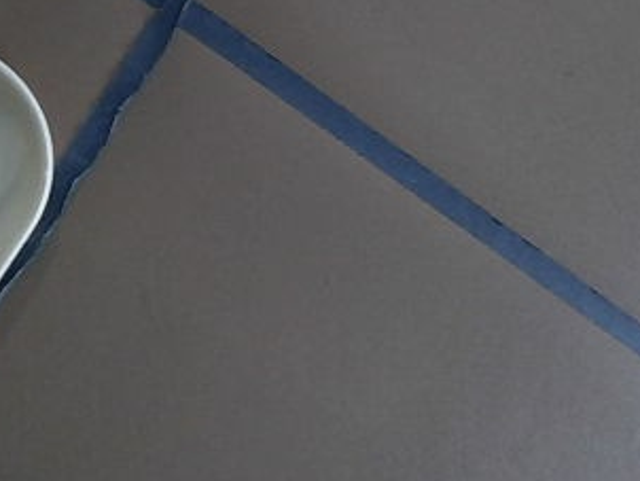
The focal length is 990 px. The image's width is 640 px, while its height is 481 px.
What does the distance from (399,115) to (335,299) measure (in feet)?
0.215

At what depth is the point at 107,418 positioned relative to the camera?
295mm

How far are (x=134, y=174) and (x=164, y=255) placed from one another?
2.7cm

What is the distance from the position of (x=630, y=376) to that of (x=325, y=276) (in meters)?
0.132

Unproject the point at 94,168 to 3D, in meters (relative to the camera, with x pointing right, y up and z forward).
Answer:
(-0.067, 0.021, 0.289)

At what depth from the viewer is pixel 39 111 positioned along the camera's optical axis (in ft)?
0.888

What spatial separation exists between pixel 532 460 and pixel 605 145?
117 mm

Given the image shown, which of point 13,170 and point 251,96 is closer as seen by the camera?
point 13,170

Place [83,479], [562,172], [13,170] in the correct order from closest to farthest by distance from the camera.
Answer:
[13,170] → [83,479] → [562,172]

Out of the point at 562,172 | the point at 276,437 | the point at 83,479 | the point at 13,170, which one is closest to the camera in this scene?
the point at 13,170

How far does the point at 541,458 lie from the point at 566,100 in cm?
12.9

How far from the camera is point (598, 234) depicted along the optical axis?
0.373 m

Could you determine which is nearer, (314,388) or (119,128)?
(119,128)

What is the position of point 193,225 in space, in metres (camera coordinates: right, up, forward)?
(-0.039, 0.005, 0.304)

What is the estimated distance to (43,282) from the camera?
28.4 cm

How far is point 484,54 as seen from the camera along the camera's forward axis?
348mm

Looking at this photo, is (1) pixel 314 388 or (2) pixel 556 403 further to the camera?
(2) pixel 556 403

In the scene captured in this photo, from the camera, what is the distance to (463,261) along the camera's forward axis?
348mm

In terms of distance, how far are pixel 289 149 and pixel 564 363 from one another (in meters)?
0.132

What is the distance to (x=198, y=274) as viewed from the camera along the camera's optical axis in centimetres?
30.6

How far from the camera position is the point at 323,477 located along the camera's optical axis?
0.329m

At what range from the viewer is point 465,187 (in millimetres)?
347

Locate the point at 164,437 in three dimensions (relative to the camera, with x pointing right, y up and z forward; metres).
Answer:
(-0.048, -0.061, 0.304)
